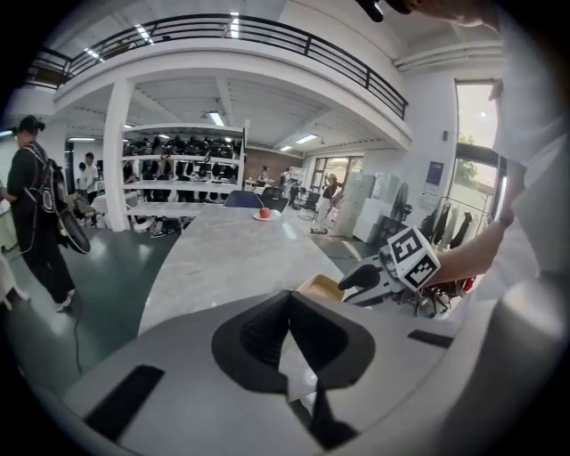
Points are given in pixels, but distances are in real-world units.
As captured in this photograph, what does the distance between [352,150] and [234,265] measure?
5070 millimetres

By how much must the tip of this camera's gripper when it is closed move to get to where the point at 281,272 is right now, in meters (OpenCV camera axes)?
(-0.030, 0.116, 0.372)

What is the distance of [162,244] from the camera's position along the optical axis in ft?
4.791

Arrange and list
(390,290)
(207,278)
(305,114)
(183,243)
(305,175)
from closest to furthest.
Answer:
(390,290) < (207,278) < (183,243) < (305,114) < (305,175)

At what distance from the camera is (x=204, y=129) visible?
1.452m

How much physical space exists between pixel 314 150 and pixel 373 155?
282.1 cm

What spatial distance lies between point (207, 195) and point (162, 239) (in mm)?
1072

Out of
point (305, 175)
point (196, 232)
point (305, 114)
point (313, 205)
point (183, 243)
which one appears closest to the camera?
point (183, 243)

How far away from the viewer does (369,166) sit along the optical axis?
3347 mm

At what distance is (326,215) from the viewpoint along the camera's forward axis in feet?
12.274

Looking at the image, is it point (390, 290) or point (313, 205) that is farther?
point (313, 205)

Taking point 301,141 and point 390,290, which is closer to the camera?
point 390,290

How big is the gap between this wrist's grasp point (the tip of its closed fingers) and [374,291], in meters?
0.203

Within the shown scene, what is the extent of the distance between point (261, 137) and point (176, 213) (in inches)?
190.91

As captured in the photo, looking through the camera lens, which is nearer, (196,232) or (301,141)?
(196,232)

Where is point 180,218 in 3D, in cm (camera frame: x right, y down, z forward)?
(-189.8, -14.9, 201.3)

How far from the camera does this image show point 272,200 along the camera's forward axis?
1960mm

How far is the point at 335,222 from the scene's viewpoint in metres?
4.121

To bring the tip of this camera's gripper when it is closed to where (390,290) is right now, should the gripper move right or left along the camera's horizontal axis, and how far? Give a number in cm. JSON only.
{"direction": "right", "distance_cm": 17.6}

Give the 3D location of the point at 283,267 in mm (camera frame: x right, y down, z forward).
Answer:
(-16, 158, 512)

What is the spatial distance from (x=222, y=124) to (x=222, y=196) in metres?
2.316

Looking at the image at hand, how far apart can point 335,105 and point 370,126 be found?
0.850 m

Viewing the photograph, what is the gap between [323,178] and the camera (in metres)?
5.275

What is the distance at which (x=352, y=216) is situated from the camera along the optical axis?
3470 mm

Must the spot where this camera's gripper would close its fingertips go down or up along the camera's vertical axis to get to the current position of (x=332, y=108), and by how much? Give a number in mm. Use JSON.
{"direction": "up", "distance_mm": 2032}

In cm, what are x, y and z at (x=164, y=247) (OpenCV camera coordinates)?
(-165.3, 27.0, 142.3)

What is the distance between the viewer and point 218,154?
5.051ft
